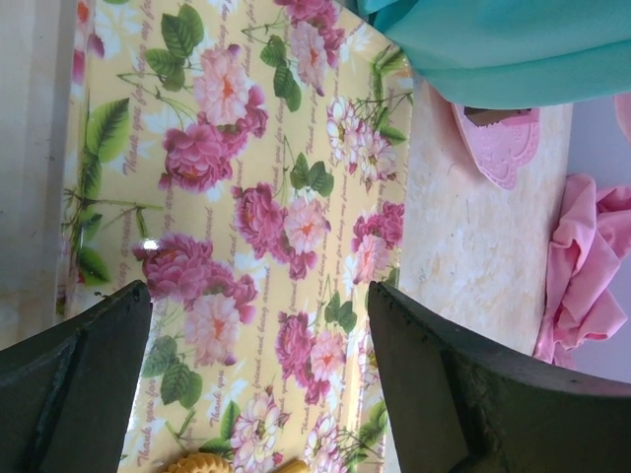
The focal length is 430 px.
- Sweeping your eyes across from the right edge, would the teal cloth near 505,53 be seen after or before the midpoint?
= before
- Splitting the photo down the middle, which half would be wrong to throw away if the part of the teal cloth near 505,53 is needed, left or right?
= right
